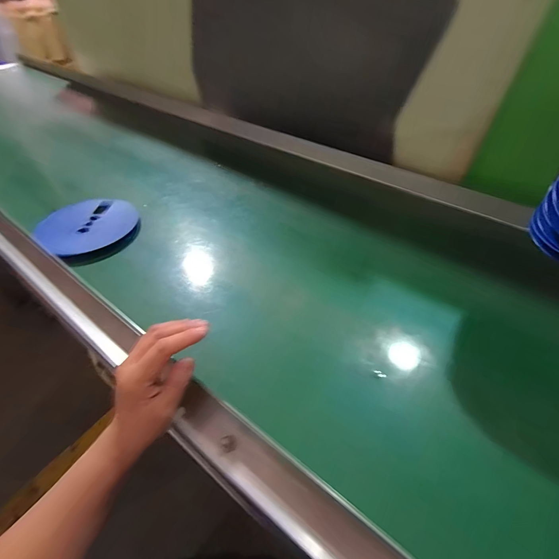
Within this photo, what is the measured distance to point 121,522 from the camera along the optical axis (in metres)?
0.694

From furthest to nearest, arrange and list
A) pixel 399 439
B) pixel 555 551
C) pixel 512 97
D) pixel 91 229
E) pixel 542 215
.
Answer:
pixel 512 97 → pixel 91 229 → pixel 399 439 → pixel 542 215 → pixel 555 551

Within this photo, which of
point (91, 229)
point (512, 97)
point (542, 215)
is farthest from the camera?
point (512, 97)

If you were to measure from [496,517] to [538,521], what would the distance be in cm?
4.0

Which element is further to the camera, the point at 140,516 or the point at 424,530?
the point at 140,516

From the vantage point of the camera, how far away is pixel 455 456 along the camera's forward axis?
0.391 m

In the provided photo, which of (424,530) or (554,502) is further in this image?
(424,530)

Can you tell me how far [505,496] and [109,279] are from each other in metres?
0.627

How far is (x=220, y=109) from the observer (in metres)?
1.060

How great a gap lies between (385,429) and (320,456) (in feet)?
0.359

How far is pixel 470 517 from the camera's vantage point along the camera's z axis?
13.91 inches

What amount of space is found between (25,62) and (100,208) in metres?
1.382

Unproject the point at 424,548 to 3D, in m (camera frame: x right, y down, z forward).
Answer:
(0.182, 0.337, 0.364)

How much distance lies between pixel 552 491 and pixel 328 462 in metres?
0.265

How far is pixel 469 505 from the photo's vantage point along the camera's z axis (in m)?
0.359

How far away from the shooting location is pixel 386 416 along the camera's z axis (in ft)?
1.492

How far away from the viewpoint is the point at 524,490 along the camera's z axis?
332 mm

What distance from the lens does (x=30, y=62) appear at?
1.309 meters

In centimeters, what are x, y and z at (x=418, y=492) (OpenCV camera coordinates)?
(19.0, 29.1, 39.7)

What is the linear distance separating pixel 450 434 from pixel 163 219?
1.937ft

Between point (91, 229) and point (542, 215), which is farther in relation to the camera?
point (91, 229)

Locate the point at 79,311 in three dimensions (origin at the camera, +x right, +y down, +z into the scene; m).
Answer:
(-0.339, 0.054, 0.492)

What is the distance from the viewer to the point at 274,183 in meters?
0.745
